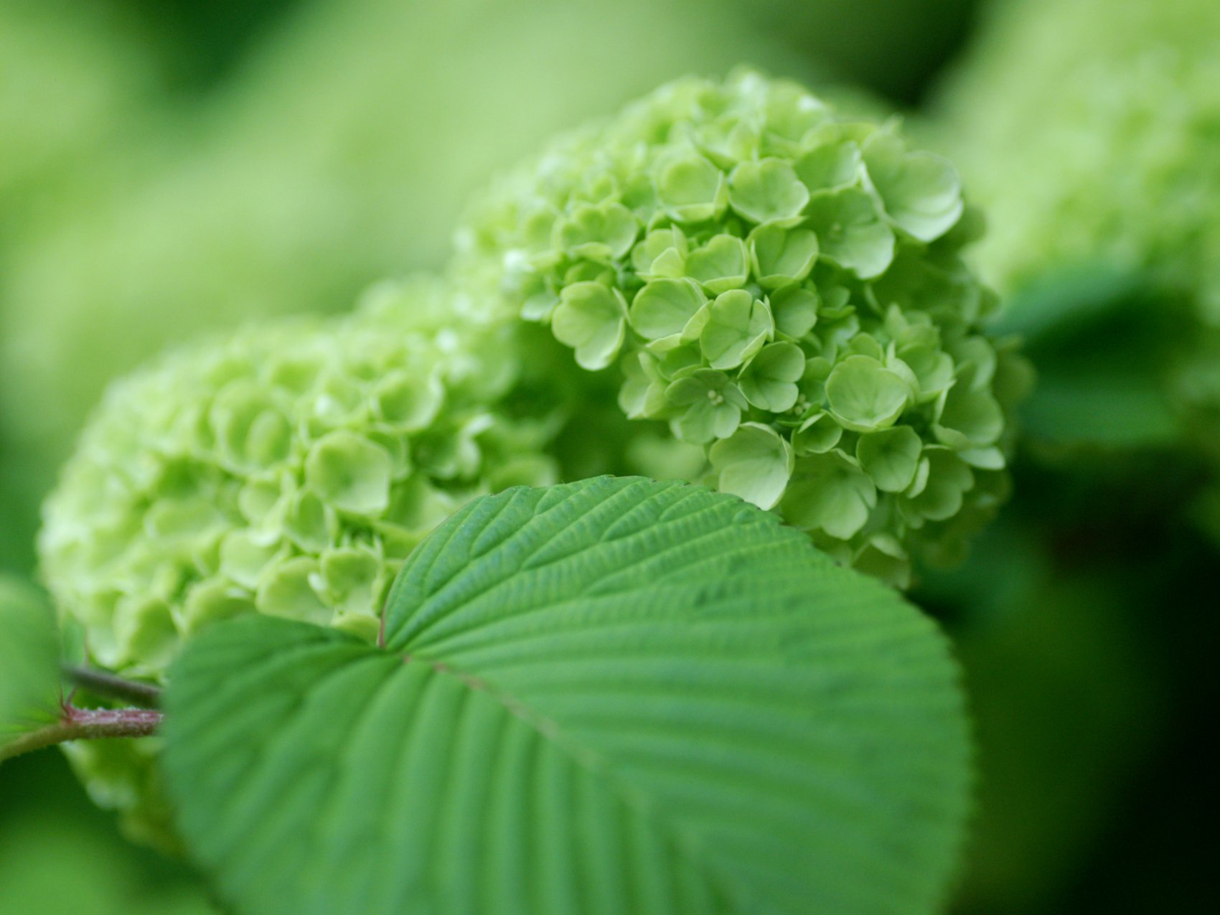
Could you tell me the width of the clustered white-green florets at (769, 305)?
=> Roughly 6.3 cm
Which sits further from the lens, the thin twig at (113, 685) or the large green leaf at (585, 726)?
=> The thin twig
